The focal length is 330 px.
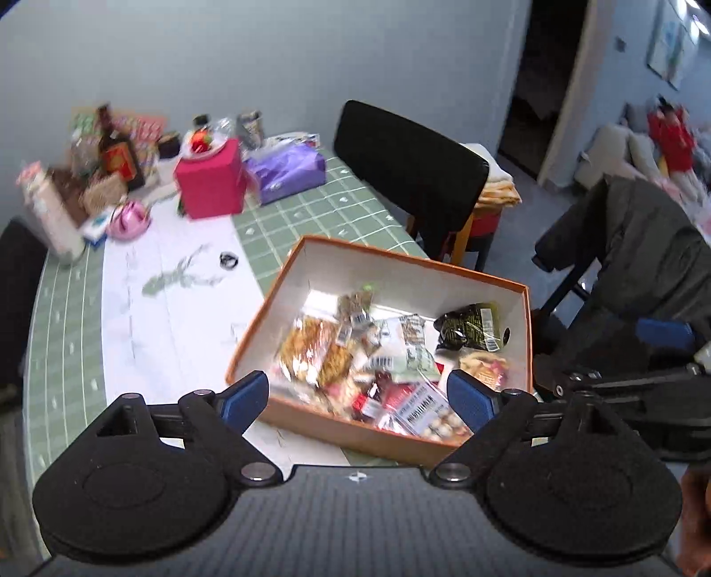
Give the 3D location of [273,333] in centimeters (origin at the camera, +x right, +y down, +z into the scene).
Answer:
(-9.7, 4.3, 37.9)

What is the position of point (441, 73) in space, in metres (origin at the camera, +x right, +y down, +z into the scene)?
(0.279, -0.737, 0.892)

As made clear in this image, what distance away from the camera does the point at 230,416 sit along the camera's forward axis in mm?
99

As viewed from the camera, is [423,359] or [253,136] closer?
[423,359]

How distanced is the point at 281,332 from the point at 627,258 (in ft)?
2.111

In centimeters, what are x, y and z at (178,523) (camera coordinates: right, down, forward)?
(-3.0, 3.8, 4.0)

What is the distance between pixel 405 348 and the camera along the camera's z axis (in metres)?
0.386

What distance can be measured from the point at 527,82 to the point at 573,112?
1.316m

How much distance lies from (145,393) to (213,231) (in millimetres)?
323

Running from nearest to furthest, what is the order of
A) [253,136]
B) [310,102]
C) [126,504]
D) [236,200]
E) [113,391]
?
[126,504]
[113,391]
[236,200]
[253,136]
[310,102]

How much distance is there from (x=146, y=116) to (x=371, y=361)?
0.773m

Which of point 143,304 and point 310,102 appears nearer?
point 143,304

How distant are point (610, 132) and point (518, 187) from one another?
855 millimetres

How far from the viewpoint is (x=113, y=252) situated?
54.4cm

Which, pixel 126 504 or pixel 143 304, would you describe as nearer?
pixel 126 504

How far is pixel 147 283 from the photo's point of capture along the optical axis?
49.7cm

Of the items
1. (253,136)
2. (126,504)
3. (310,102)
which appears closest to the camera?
(126,504)

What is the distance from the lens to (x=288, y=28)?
60.5 centimetres

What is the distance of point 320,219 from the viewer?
1.967 feet

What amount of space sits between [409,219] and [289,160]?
2.124 ft

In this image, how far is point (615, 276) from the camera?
1.671 feet

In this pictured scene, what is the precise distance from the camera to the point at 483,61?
2.963ft

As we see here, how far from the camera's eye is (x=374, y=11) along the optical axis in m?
0.650
